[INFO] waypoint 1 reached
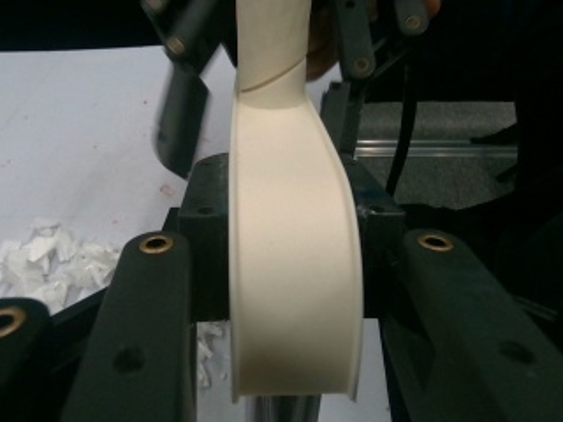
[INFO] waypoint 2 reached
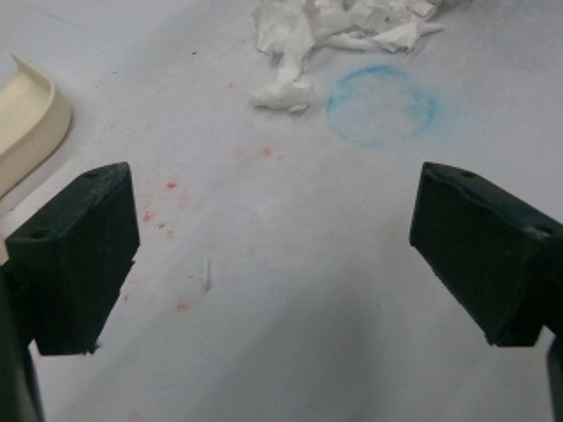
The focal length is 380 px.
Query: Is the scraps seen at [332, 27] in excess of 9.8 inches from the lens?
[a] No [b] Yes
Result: a
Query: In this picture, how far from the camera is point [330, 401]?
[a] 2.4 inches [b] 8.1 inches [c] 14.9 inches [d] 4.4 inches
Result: d
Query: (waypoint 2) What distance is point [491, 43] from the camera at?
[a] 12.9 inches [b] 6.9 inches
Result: b
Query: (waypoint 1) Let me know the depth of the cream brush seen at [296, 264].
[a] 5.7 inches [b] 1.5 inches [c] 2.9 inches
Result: c
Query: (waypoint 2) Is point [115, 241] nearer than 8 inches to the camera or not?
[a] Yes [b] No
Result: a
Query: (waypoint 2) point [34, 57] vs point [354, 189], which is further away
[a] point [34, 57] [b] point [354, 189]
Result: a
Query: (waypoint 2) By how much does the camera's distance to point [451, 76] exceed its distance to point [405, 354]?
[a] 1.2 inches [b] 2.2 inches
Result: b
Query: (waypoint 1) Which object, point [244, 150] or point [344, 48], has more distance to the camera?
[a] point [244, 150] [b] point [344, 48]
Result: b
